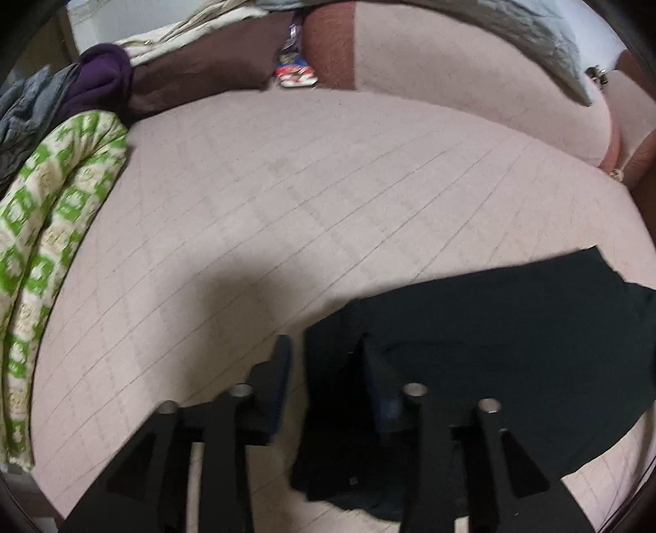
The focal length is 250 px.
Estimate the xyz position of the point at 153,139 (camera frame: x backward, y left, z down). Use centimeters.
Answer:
(-27.8, 26.5, -20.9)

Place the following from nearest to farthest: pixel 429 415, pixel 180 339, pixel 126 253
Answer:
pixel 429 415 < pixel 180 339 < pixel 126 253

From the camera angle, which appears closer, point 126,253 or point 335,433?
point 335,433

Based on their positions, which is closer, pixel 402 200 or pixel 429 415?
pixel 429 415

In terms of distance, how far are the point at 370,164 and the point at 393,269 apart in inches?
4.39

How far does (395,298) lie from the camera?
0.481 feet

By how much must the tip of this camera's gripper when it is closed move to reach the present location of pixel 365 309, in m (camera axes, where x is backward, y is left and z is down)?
(-0.012, -0.023, -0.015)

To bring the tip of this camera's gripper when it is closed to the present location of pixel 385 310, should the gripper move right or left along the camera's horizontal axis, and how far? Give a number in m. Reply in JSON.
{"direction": "right", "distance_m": 0.034}

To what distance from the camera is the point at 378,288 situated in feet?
0.503

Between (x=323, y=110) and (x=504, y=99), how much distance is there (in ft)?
1.118

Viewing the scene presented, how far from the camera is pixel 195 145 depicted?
24.9 cm

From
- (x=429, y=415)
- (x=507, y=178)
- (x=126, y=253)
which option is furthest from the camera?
(x=507, y=178)

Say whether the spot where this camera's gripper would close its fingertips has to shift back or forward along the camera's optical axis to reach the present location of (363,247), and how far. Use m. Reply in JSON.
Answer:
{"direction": "forward", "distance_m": 0.038}

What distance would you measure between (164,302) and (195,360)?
0.051m

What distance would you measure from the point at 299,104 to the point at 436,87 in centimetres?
24.0

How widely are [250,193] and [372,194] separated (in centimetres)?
10.1

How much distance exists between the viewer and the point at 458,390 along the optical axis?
0.118 meters

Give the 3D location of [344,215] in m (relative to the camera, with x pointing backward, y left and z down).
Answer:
(-0.183, -0.013, -0.044)

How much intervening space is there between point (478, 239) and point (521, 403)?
0.126 meters

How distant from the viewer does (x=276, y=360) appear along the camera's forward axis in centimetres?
9.6

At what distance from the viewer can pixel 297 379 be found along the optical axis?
0.420 feet

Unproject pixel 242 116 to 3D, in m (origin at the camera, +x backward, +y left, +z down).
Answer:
(-0.279, 0.114, -0.215)

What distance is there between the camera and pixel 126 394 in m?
0.115

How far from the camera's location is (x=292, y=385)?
0.414ft

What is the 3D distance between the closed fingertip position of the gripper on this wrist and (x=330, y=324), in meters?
0.011

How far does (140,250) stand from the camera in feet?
0.569

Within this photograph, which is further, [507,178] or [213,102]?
[213,102]
